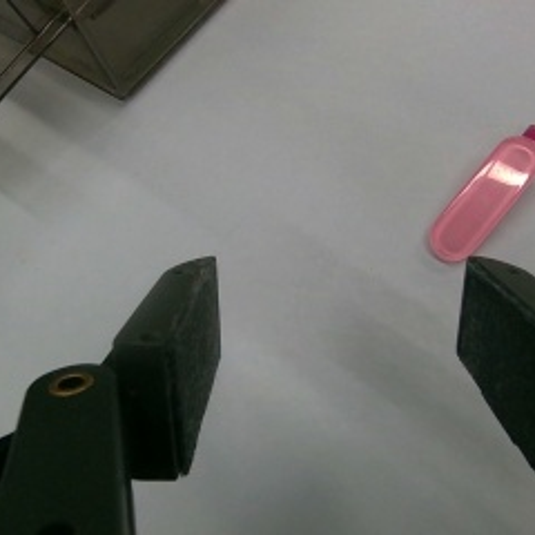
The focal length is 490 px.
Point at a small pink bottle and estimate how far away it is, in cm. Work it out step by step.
Location: (464, 224)
Endpoints: (472, 178), (508, 208)
Size in pixels = √((508 − 472)² + (208 − 178)²) = 47 px
Actual size ≈ 1.4 cm
Depth = focal length × actual size ÷ size in pixels = 490 × 1.4 ÷ 47 = 14.6 cm
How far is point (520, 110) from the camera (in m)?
0.169
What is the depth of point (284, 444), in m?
0.135
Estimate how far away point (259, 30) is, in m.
0.197
